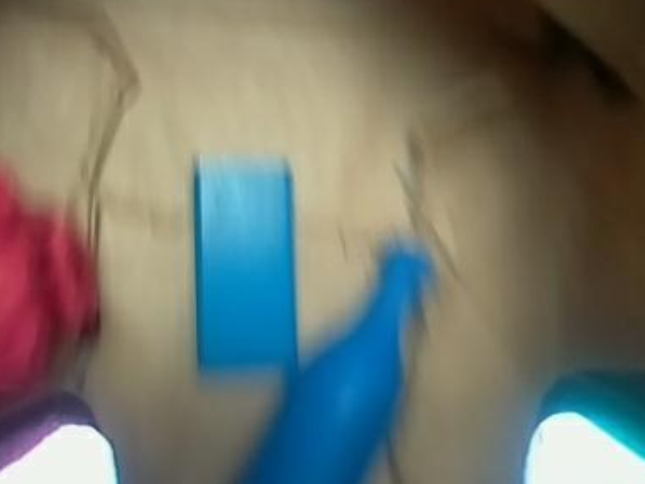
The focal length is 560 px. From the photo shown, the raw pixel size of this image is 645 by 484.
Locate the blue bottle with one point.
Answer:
[315,474]

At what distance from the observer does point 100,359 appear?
0.16 metres

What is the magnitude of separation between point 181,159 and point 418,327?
0.09 metres

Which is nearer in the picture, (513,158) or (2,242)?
(2,242)

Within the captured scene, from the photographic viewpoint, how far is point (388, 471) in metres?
0.17

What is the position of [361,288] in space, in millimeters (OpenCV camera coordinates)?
(12, 15, 177)

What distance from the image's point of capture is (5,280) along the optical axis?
0.394 ft

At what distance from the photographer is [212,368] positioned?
162mm

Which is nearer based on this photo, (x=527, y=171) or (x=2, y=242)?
(x=2, y=242)

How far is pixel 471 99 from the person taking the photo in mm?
190

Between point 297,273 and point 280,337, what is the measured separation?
0.02 meters

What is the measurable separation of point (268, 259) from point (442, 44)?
3.73 inches

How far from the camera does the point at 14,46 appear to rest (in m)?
0.16

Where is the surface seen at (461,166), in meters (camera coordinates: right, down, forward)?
(0.046, -0.025, 0.187)

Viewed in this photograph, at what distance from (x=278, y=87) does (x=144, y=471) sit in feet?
0.41

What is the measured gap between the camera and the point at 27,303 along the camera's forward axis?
0.12m

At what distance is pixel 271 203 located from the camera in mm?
167
